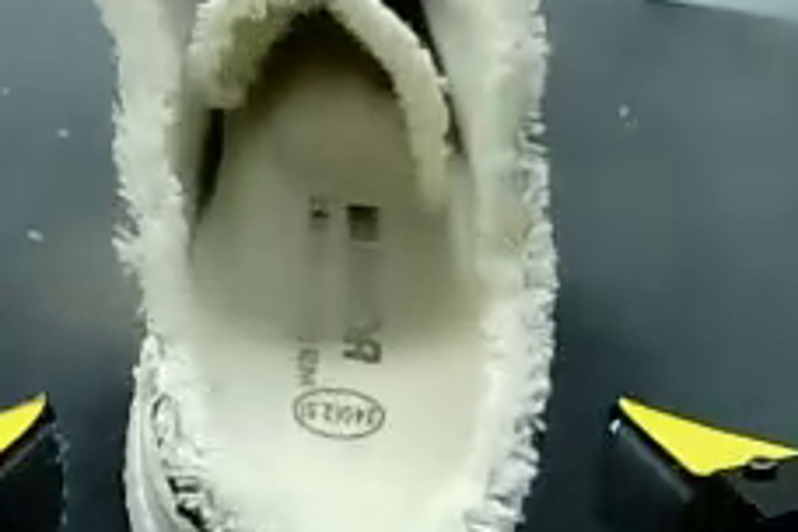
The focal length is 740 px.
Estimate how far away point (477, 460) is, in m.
0.11
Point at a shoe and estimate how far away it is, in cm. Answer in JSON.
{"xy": [260, 491], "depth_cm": 10.4}
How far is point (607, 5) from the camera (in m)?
0.36
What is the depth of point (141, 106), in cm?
13.2
